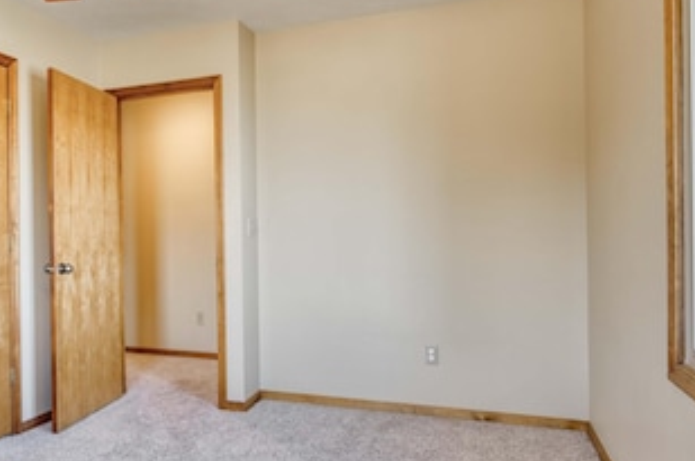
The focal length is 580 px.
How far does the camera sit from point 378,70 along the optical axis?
3.63 metres

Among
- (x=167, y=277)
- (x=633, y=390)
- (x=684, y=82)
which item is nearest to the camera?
(x=684, y=82)

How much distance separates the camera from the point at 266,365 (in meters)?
3.80

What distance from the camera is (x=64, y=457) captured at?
8.54ft

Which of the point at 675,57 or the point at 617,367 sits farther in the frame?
the point at 617,367

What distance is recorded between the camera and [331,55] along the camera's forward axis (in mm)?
3687

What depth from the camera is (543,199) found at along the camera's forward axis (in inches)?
137

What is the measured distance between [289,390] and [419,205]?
145cm

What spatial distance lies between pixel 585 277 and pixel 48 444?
301cm

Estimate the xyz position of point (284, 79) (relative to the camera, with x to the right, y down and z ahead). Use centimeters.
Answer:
(-45, -98, 375)

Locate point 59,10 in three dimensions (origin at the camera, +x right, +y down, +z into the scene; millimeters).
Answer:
(-1701, -1297, 3115)

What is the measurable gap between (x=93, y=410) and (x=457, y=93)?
9.42ft

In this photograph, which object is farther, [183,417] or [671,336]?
[183,417]

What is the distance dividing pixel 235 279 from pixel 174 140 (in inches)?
85.2

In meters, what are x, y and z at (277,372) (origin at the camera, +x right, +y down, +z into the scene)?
(-0.50, 0.94, 3.79)

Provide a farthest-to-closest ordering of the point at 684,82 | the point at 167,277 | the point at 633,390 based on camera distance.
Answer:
1. the point at 167,277
2. the point at 633,390
3. the point at 684,82

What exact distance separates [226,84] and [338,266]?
4.41 feet

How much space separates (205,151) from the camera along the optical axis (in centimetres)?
506

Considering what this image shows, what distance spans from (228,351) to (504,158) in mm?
1984

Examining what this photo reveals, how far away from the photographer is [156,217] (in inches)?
203

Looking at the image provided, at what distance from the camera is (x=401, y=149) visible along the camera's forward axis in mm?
3615

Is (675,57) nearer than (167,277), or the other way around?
(675,57)

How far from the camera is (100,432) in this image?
2.96 metres
